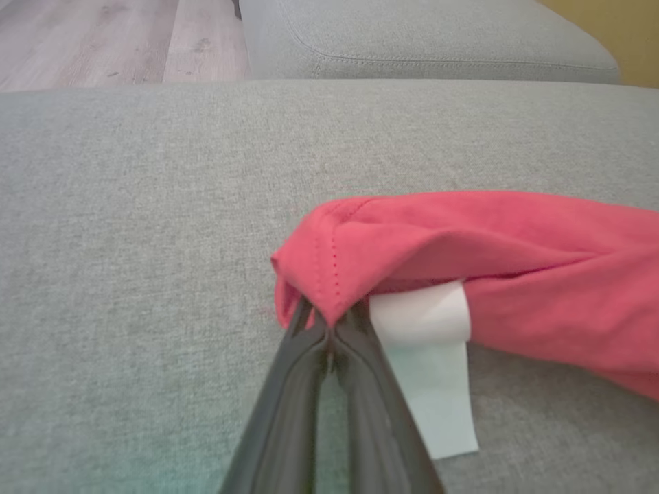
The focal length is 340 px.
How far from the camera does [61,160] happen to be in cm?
17.1

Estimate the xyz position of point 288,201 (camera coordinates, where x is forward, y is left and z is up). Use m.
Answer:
(0.157, 0.019, 0.021)

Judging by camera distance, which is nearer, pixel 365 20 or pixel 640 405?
pixel 640 405

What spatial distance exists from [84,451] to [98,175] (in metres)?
0.127

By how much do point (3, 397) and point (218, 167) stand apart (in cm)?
12.3

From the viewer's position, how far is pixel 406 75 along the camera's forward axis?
0.422m

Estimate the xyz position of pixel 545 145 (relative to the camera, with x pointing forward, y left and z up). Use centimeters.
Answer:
(20.8, -13.4, 6.3)

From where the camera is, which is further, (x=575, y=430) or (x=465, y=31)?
(x=465, y=31)

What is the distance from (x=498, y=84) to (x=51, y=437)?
0.351 metres

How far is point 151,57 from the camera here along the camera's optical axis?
1.111m

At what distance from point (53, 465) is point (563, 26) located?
761 millimetres

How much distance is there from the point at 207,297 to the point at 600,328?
12.4 centimetres

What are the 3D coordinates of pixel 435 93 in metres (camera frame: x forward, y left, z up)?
(0.259, -0.081, 0.117)

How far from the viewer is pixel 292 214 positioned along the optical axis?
151mm

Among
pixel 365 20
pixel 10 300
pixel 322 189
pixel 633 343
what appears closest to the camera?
pixel 633 343

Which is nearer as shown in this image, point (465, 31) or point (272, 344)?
point (272, 344)

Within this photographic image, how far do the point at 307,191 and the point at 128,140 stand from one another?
4.34 inches

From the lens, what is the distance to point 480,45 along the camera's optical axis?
448 millimetres

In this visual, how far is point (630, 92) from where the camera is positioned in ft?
1.030

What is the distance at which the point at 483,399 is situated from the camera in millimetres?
105

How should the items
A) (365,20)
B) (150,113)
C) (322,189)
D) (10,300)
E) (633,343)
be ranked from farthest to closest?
(365,20) → (150,113) → (322,189) → (10,300) → (633,343)

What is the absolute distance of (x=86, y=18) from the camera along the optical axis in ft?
4.271

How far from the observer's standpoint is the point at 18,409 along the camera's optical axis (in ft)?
0.304
